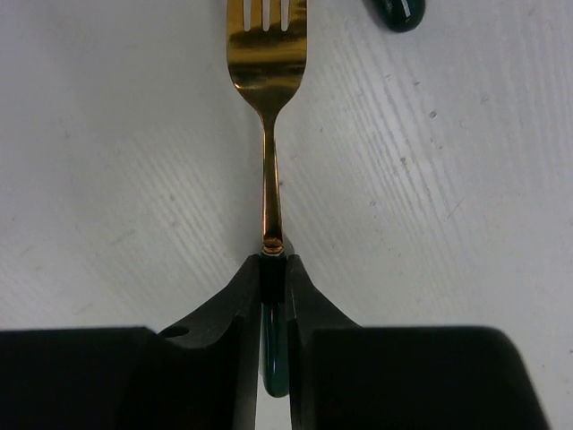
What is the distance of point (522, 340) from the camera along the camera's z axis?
17.5 centimetres

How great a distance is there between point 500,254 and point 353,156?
0.270 ft

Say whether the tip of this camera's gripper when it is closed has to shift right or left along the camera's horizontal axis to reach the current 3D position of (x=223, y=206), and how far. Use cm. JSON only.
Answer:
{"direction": "left", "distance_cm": 2.1}

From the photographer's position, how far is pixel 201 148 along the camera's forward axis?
0.437 feet

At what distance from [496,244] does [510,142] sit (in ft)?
0.146

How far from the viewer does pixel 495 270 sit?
0.159 meters

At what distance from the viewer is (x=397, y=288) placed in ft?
0.528

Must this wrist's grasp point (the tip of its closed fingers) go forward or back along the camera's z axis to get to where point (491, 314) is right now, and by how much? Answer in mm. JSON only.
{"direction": "forward", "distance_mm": 19}

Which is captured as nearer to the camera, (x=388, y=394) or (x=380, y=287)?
(x=388, y=394)

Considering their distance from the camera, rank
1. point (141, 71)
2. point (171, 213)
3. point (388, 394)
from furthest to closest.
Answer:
1. point (171, 213)
2. point (141, 71)
3. point (388, 394)

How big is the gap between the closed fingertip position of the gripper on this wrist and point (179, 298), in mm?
48

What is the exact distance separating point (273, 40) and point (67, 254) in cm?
12.1

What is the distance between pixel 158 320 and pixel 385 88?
0.139 metres

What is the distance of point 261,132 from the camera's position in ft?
0.432

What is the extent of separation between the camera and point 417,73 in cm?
12.5

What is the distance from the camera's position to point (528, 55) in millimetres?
124

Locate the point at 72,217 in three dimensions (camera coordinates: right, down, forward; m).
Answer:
(-0.088, 0.000, 0.143)

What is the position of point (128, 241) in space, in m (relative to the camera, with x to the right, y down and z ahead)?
(-0.067, 0.010, 0.148)

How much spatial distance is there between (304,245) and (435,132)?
68mm

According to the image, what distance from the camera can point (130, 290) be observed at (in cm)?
15.7

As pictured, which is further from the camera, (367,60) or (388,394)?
(367,60)

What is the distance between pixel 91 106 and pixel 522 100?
15.8 cm

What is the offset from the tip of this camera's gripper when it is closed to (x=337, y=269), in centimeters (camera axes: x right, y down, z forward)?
(2.7, 0.4, 0.7)

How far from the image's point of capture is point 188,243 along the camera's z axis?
14.9cm

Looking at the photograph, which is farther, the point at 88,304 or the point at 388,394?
the point at 88,304

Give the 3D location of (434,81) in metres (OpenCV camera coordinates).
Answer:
(0.053, -0.049, 0.126)

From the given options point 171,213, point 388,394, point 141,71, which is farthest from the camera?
point 171,213
